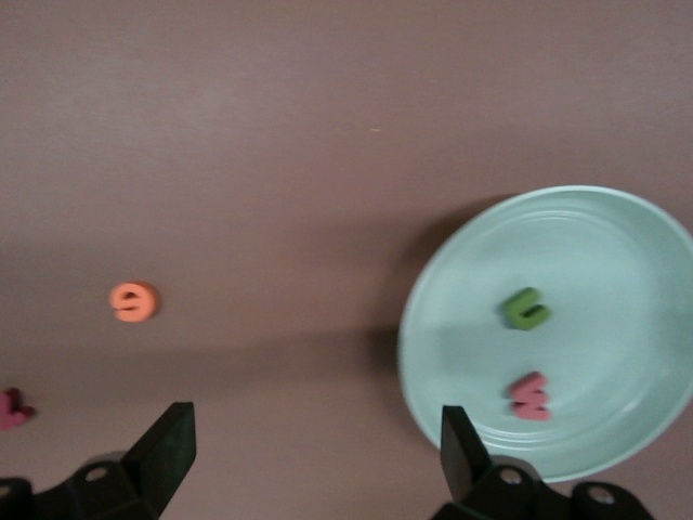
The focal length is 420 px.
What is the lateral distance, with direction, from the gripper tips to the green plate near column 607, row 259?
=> 18 cm to the right.
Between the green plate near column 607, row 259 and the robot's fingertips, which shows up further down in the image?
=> The robot's fingertips.
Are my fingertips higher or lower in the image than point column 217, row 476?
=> Higher.
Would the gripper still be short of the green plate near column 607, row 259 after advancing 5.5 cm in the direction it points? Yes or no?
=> Yes.
